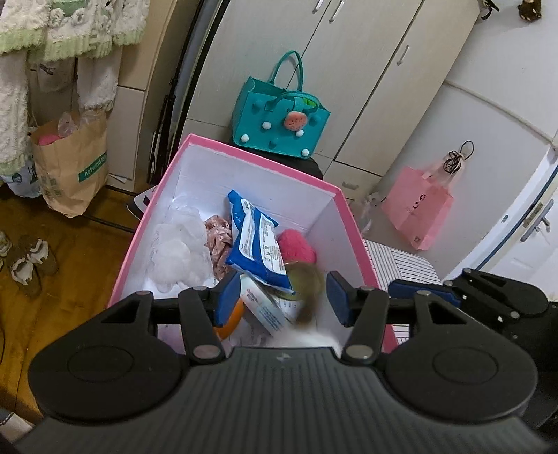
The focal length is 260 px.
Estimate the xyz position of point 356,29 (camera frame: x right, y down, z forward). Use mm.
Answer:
(278, -683, 748)

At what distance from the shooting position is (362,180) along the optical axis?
1.28 meters

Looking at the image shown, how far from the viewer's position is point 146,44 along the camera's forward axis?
70.8 centimetres

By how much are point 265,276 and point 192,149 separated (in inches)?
6.32

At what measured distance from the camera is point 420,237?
926 mm

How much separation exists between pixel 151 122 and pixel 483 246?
4.765 feet

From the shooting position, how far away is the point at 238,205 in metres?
0.30

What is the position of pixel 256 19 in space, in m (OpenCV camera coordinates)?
(-0.080, -0.640, 0.670)

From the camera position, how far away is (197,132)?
0.90 m

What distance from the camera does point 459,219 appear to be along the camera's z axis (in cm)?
83.4

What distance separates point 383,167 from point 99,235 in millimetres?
1373

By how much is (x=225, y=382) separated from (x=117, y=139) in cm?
118.7

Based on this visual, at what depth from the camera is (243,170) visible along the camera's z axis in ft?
0.98

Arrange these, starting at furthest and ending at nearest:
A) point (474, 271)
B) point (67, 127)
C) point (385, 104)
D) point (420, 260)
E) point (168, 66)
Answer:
point (385, 104) > point (168, 66) > point (67, 127) > point (420, 260) > point (474, 271)

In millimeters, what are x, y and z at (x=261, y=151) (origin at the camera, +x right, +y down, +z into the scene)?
(-65, -214, 846)

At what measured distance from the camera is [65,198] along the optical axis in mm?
660

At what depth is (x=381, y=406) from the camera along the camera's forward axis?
0.127 feet

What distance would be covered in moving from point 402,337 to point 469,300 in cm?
22.5

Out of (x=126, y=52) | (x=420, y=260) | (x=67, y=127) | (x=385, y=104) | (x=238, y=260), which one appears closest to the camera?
(x=238, y=260)

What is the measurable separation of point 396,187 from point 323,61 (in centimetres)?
62.2

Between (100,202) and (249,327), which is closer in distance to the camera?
(249,327)

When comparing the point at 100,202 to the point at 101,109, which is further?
the point at 100,202

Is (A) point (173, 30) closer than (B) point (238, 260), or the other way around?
(B) point (238, 260)
